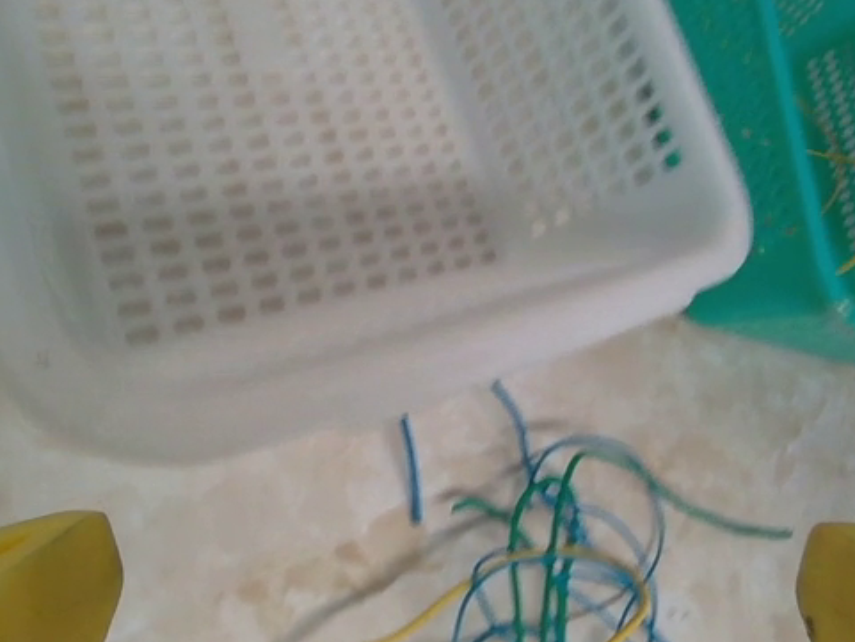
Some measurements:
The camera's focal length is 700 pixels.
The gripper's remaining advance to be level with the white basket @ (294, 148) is 21.6 cm.
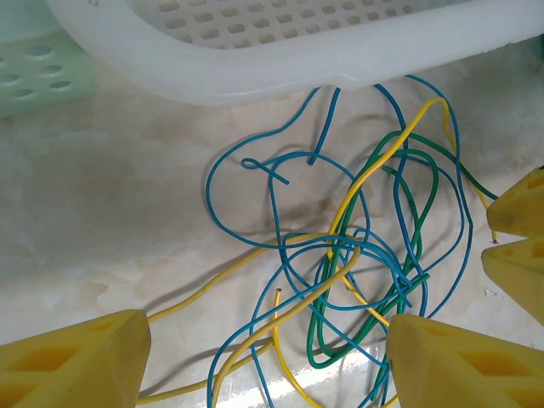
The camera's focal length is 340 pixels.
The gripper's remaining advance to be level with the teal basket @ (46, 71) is 6.4 cm.
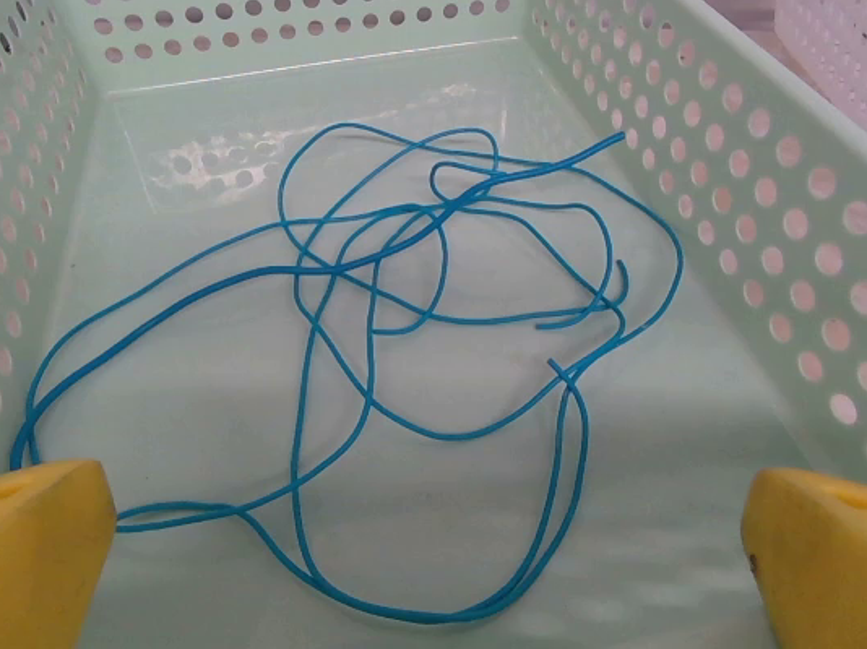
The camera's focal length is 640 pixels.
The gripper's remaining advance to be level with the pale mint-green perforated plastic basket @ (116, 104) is 25.3 cm.
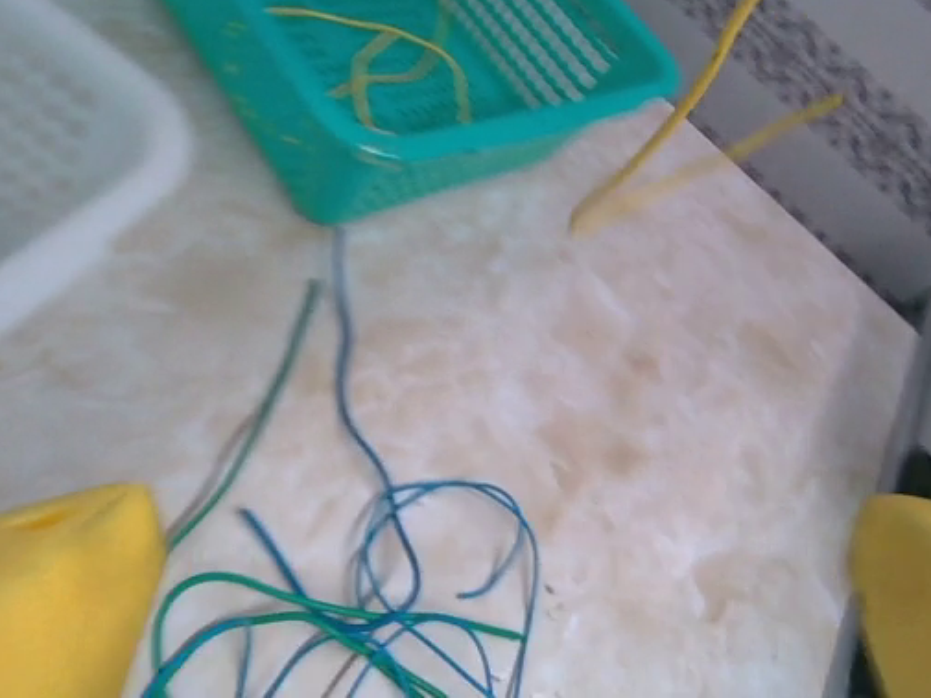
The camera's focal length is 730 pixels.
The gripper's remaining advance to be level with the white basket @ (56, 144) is 19.3 cm.
